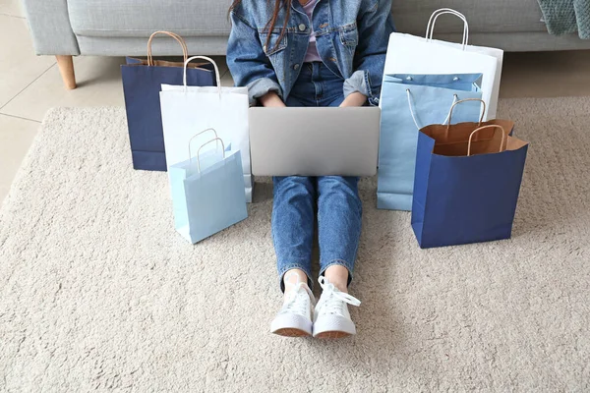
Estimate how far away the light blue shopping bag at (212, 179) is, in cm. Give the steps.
Endpoints: (200, 131), (212, 235)
Actual size ~ 26.2 cm
Size in pixels = sqrt((212 - 200)**2 + (235 - 131)**2) = 105 px
Focal length ~ 660 px
Depth = focal length * actual size / size in pixels = 660 * 26.2 / 105 = 164.7 cm
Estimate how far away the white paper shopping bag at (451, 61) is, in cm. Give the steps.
Endpoints: (389, 37), (499, 88)
Actual size ~ 30.9 cm
Size in pixels = sqrt((499 - 389)**2 + (88 - 37)**2) = 121 px
Depth = focal length * actual size / size in pixels = 660 * 30.9 / 121 = 168.5 cm
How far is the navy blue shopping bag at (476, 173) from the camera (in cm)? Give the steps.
Endpoints: (469, 99), (469, 243)
Actual size ~ 34.5 cm
Size in pixels = 243 - 99 = 144 px
Depth = focal length * actual size / size in pixels = 660 * 34.5 / 144 = 158.1 cm
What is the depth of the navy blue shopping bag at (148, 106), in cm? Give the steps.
Endpoints: (199, 62), (135, 169)
Actual size ~ 34.4 cm
Size in pixels = sqrt((199 - 135)**2 + (169 - 62)**2) = 125 px
Depth = focal length * actual size / size in pixels = 660 * 34.4 / 125 = 181.6 cm
